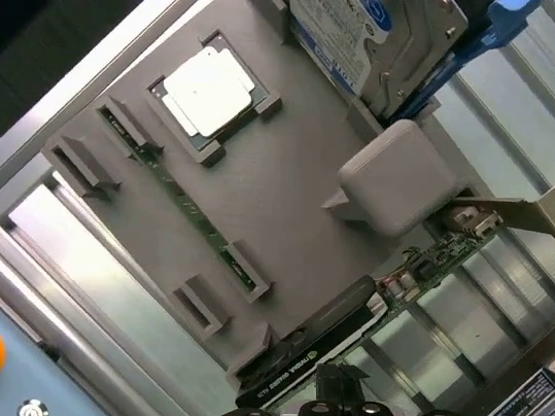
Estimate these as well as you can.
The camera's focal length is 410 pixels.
To shift a digital zoom from framing the grey block at (395, 177) to framing the square silver processor chip at (213, 90), which horizontal direction must the view pan in the image, right or left?
Answer: left
Which direction should a lid resting on the square silver processor chip at (213, 90) be shifted in the image to cover the grey block at (395, 177) instead, right or left?
Answer: right
In a depth visualization where nearer surfaces are drawn brighter, which would appear brighter, the gpu or the grey block at (395, 177)?
Answer: the grey block
